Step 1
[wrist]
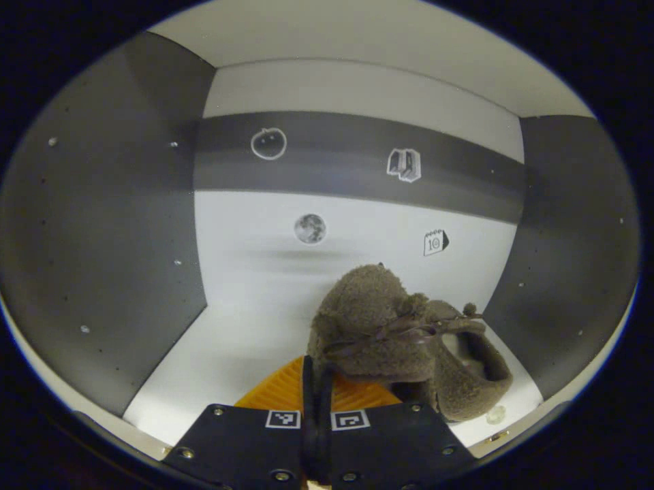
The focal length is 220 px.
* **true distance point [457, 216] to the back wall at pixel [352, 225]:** 16.2cm
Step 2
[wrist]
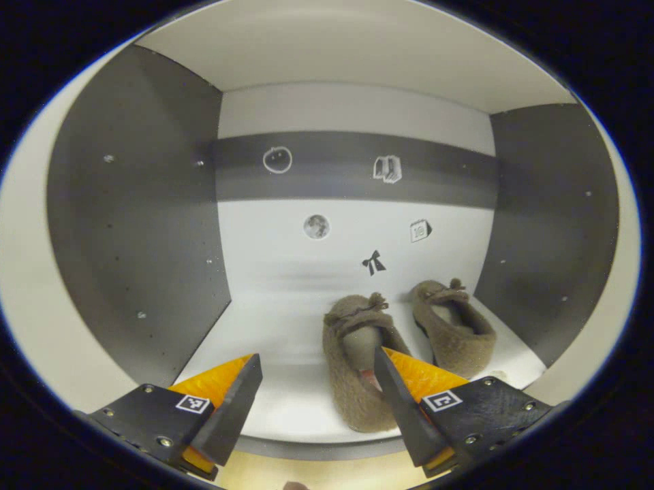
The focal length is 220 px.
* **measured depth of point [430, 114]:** 29.2cm
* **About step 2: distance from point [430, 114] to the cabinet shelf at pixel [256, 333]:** 51.9cm
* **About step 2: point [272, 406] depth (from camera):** 16.9cm
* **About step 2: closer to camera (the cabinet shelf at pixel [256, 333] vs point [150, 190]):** point [150, 190]
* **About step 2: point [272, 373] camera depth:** 22.1cm
